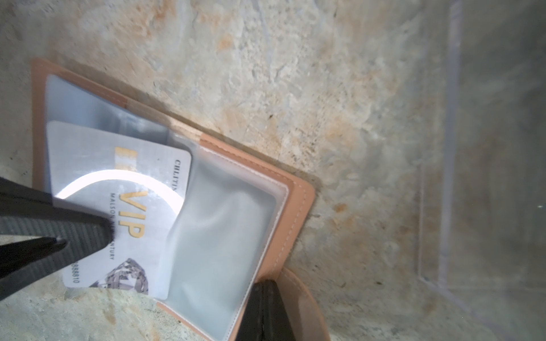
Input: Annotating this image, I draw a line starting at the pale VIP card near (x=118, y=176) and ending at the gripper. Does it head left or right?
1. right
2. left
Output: 1.
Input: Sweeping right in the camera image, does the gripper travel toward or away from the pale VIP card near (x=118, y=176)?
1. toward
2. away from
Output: 2.
